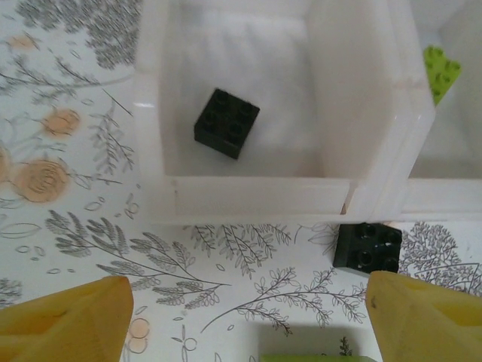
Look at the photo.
Which side edge of the image, left or right, would the black stud brick at x=367, y=246 reach if pushed sideways along the longest route out?
A. right
B. left
B

Which way should the gripper move sideways to bump into the black stud brick at x=367, y=246, left or right, from the camera's view?
A. right
B. left
A

